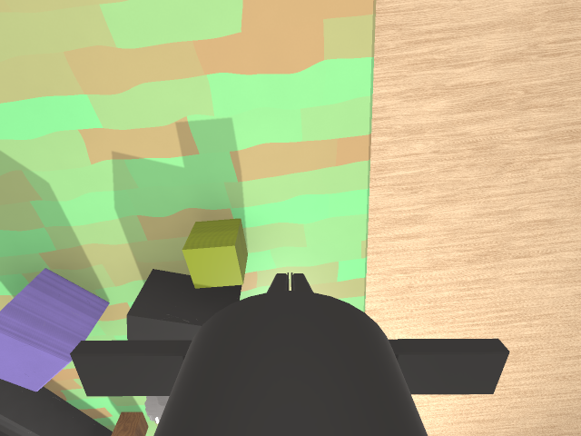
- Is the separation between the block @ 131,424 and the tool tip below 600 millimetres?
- Yes
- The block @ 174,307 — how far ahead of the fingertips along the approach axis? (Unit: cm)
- 5.3 centimetres
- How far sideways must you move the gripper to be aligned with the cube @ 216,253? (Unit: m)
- 0.047 metres to the left
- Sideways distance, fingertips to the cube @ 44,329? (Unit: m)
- 0.171 metres to the left
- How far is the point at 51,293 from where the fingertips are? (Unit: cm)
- 20.1 centimetres
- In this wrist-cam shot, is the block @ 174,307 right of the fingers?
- No
